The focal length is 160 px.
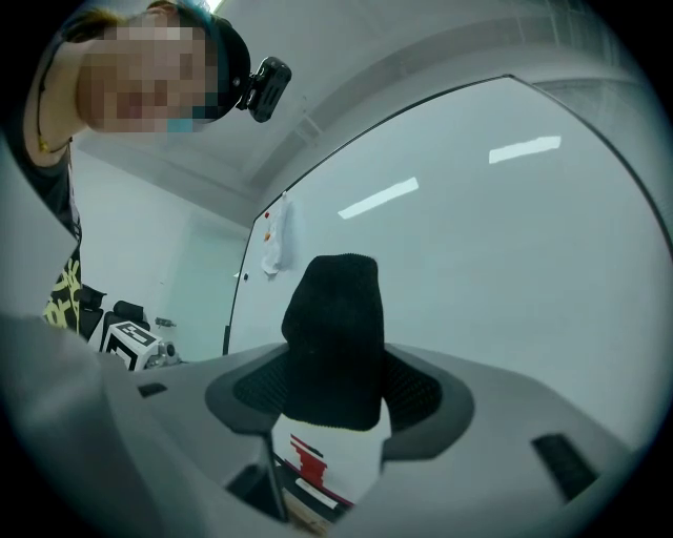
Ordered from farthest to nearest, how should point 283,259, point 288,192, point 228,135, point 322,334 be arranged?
1. point 228,135
2. point 288,192
3. point 283,259
4. point 322,334

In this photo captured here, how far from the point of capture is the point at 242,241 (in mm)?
1891

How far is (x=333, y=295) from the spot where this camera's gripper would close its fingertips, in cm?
3.2

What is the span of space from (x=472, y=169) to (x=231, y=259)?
84.90 inches

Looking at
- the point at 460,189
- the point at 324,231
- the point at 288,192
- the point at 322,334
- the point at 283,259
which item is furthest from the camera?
the point at 288,192

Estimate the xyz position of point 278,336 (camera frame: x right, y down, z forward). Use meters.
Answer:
(-0.143, 0.176, 0.354)

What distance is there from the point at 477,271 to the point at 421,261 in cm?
7.4

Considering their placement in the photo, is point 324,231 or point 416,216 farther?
point 324,231

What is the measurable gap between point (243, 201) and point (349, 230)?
241.0 centimetres

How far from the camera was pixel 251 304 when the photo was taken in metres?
0.501

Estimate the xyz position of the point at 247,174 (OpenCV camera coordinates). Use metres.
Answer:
(-1.371, -1.388, 2.057)

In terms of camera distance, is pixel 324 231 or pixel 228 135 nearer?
pixel 324 231

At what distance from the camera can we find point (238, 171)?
79.08 inches

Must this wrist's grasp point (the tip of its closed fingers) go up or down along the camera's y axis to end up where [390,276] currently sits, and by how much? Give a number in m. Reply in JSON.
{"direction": "up", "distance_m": 0.035}

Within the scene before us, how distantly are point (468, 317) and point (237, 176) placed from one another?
2.891 meters

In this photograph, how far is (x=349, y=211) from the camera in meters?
0.327

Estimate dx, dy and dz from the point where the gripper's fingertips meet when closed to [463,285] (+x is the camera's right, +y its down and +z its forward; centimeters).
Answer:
(15.8, -2.9, 5.2)

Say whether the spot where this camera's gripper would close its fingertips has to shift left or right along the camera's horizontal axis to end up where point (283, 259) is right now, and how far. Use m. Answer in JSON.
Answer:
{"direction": "left", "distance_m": 0.148}

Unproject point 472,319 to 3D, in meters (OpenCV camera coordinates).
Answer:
(0.153, 0.062, 0.140)

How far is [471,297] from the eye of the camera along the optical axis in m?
0.149

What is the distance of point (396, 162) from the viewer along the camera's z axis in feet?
0.929

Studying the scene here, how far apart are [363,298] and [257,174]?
106.10 inches

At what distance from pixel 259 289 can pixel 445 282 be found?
0.508 metres

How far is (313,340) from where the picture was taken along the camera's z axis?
0.101 metres

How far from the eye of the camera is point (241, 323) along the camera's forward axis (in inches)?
20.37

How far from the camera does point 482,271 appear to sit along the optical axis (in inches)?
5.82

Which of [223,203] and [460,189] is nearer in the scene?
[460,189]
